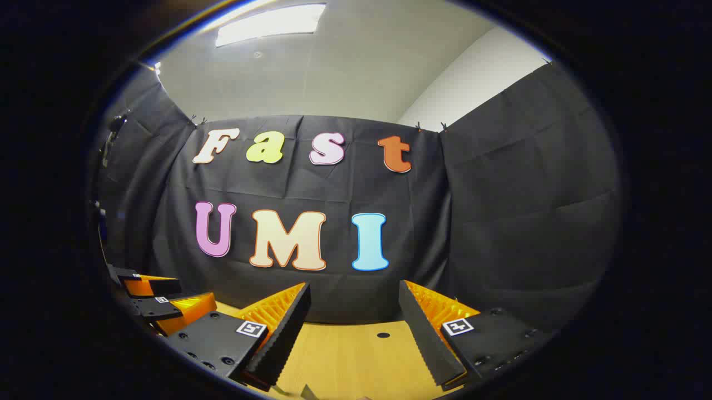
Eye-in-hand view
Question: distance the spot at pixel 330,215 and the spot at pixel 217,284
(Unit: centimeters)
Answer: 72.6

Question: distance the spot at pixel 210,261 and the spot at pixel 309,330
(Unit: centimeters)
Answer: 60.3

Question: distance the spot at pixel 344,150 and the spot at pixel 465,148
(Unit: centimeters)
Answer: 74.1

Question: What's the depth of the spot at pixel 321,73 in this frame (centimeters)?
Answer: 155.1

